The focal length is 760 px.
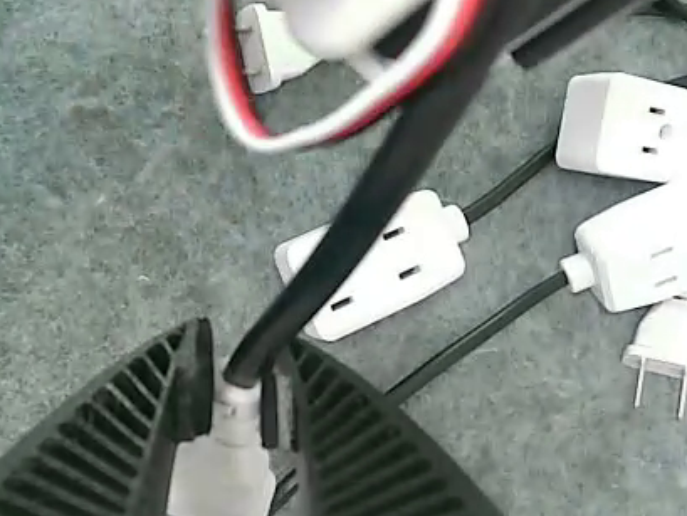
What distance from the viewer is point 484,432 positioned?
9.65 inches

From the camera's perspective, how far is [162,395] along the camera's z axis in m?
0.110

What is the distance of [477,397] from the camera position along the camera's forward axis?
0.245 meters

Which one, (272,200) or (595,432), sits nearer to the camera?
(272,200)

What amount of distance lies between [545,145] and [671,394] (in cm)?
9.3

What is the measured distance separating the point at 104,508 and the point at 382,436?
37 millimetres

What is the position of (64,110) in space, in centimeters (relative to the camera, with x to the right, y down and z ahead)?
(-8.1, -4.3, 21.5)

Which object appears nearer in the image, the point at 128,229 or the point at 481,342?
the point at 128,229

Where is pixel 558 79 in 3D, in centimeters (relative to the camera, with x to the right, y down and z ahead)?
(7.2, -6.0, 25.8)

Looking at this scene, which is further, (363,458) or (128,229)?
(128,229)

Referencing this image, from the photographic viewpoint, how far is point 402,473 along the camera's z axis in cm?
9.8

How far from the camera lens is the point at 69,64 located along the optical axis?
216 mm

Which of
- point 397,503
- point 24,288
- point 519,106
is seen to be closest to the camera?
point 397,503

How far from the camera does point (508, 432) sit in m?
0.247

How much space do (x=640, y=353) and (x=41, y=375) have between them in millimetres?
187

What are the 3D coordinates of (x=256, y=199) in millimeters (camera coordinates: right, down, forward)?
(-27, -18, 229)

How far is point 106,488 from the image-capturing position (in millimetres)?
92

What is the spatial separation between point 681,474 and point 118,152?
0.689 ft

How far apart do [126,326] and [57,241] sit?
32 millimetres

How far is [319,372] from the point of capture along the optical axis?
12.0 centimetres

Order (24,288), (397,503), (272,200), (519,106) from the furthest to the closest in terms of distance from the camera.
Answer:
(519,106) → (272,200) → (24,288) → (397,503)

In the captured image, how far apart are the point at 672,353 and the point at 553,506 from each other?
6.2cm

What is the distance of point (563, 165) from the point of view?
0.252 meters
